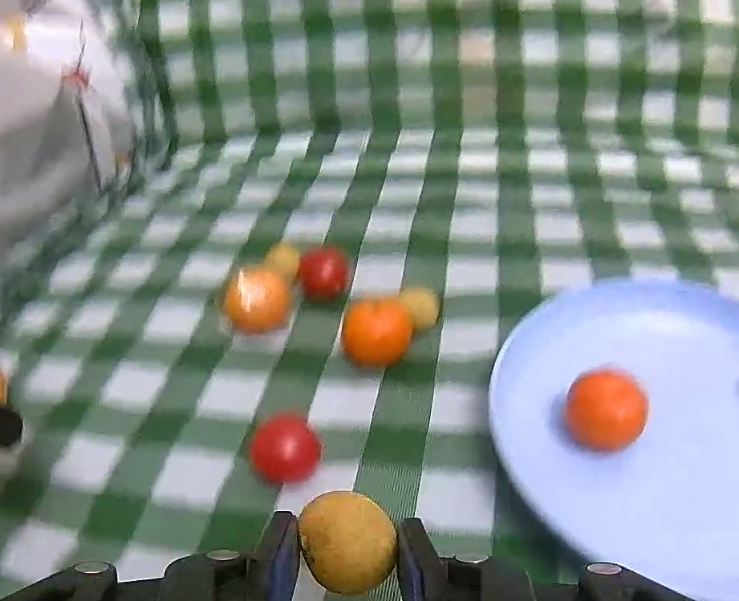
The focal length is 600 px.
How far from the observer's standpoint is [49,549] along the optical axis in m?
0.23

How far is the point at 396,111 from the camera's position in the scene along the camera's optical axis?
591mm

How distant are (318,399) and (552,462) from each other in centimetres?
12.5

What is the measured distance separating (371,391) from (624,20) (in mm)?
457

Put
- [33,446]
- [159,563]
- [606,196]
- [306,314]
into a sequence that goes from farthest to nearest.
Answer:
1. [606,196]
2. [306,314]
3. [33,446]
4. [159,563]

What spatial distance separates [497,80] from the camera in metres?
0.56

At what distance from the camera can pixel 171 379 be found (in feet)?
1.09

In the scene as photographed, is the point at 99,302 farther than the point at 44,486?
Yes

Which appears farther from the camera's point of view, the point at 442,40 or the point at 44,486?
the point at 442,40

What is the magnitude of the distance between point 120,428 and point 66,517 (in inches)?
2.39

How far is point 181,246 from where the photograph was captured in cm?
45.3

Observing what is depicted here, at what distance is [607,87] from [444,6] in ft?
0.58

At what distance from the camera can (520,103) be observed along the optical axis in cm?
56.8

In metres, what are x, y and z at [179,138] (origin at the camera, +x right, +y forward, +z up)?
(-0.211, 0.638, 0.188)

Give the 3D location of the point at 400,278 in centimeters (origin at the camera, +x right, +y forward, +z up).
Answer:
(2.1, 39.6, 1.5)

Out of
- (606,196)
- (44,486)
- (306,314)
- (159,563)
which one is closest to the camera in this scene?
(159,563)

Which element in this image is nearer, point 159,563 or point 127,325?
point 159,563

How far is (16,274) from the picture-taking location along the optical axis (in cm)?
41.2

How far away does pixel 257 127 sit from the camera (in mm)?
620

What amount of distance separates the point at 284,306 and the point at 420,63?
1.106 ft

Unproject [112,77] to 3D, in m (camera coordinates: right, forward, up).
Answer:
(-0.261, 0.556, 0.241)

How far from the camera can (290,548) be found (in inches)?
4.50

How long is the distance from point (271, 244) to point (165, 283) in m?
0.08
